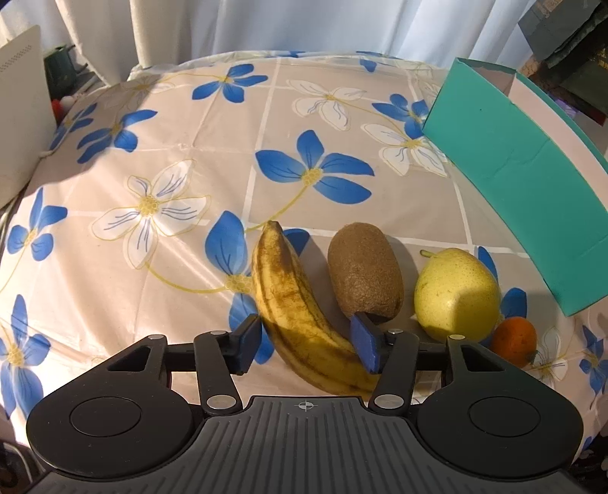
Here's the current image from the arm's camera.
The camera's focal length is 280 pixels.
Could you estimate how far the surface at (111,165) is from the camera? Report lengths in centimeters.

23.2 cm

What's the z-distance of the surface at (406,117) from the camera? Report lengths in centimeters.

31.4 cm

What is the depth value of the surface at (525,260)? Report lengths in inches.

9.1 in

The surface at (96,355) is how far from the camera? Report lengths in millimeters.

151 mm

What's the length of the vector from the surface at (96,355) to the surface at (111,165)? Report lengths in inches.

7.4 in

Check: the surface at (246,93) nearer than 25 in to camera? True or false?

true

